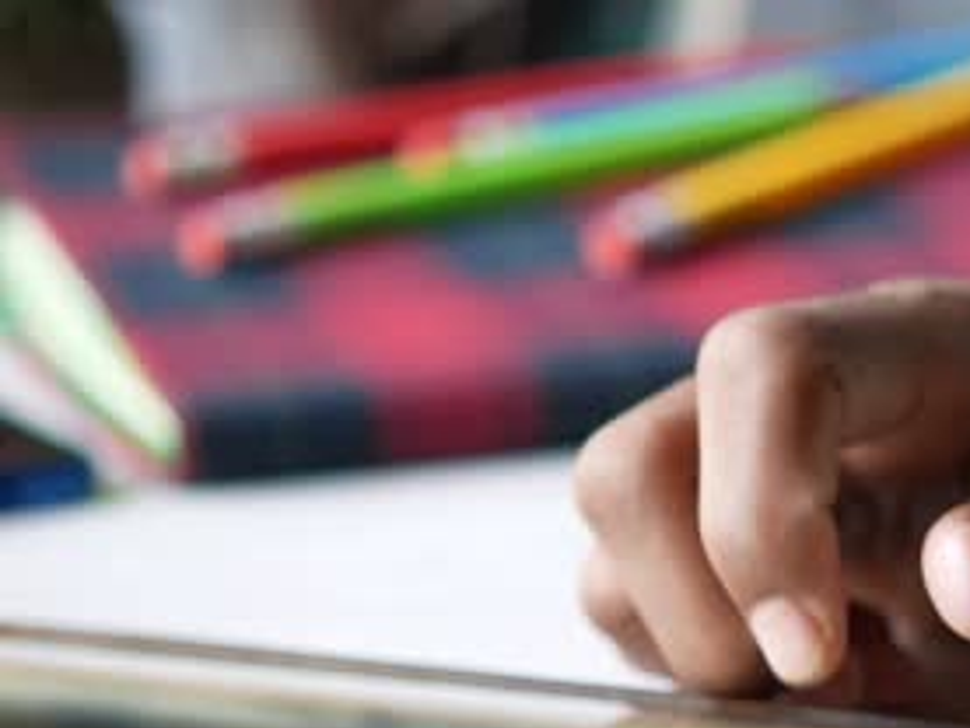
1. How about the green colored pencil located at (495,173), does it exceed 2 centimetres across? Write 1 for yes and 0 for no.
0
